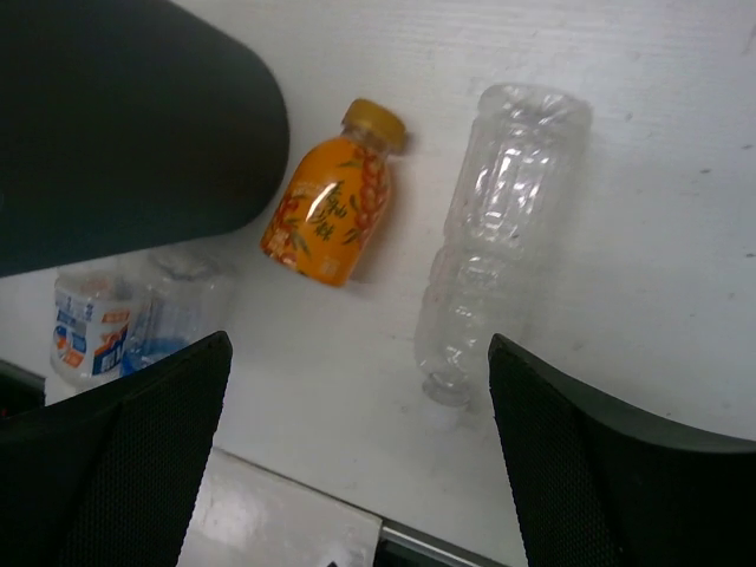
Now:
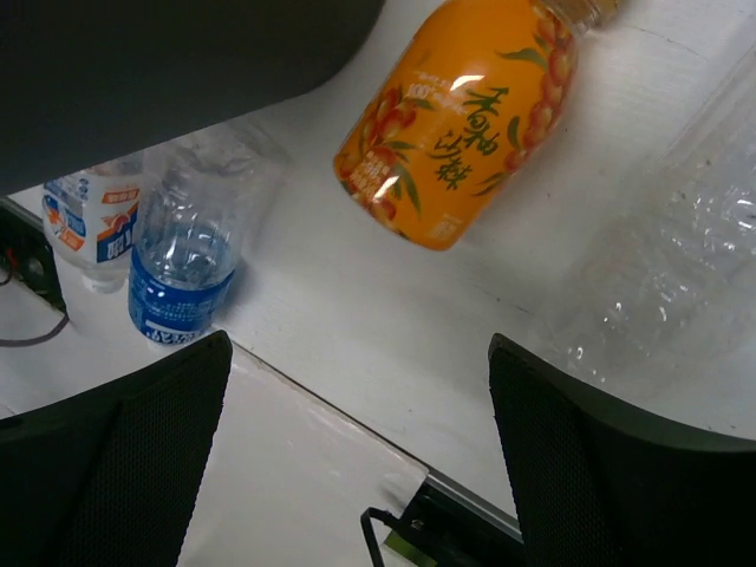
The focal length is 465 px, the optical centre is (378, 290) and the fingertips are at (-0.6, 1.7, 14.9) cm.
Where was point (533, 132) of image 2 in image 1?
[366, 203]
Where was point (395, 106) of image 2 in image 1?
[288, 202]
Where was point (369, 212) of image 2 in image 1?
[280, 263]
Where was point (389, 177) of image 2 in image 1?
[289, 239]
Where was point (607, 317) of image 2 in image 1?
[464, 320]
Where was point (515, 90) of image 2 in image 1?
[348, 181]
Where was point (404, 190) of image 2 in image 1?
[298, 244]
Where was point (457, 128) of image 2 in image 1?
[321, 205]
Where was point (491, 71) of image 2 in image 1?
[333, 173]
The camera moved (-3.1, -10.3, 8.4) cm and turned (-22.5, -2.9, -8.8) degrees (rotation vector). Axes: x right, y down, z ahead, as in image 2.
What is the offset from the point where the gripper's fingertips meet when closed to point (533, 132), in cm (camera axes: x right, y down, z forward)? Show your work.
Match in image 1: (366, 203)
Lens distortion: small
With the camera's turn undone = (366, 203) rotated by (22.5, 2.9, 8.8) degrees = (421, -12)
Shift in y = -12 - 132 = -144 px
Pixels from centre = -12 - 290 = -302 px
Depth = (focal length · move down - pixels from centre · move ahead) / shift = (465 · (-10.3) - (-302) · 8.4) / (-144) = (-4789.5 - (-2536.8)) / (-144) = -2252.7 / (-144) = 15.6 cm
Right of the camera = (x - centre x) · depth / focal length = (533 - 378) · 15.6 / 465 = 5.2 cm
Down from the camera = (y - centre y) · depth / focal length = (132 - 290) · 15.6 / 465 = -5.3 cm
From the fingertips = (right, down, depth) - fingertips = (5.2, -5.3, 15.6) - (-0.6, 1.7, 14.9) = (5.8, -7.0, 0.7) cm
If I closed now, would that point be between the fingertips? no
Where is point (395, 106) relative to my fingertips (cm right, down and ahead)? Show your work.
Match in image 1: (288, 202)
Lens distortion: small
With the camera's turn undone = (288, 202) rotated by (22.5, 2.9, 8.8) degrees = (331, -26)
Shift in y = -26 - 106 = -132 px
Pixels from centre = -26 - 290 = -316 px
Depth = (focal length · move down - pixels from centre · move ahead) / shift = (465 · (-10.3) - (-316) · 8.4) / (-132) = (-4789.5 - (-2654.4)) / (-132) = -2135.1 / (-132) = 16.2 cm
Right of the camera = (x - centre x) · depth / focal length = (395 - 378) · 16.2 / 465 = 0.6 cm
Down from the camera = (y - centre y) · depth / focal length = (106 - 290) · 16.2 / 465 = -6.4 cm
From the fingertips = (right, down, depth) - fingertips = (0.6, -6.4, 16.2) - (-0.6, 1.7, 14.9) = (1.2, -8.1, 1.3) cm
If I closed now, would that point be between the fingertips? no
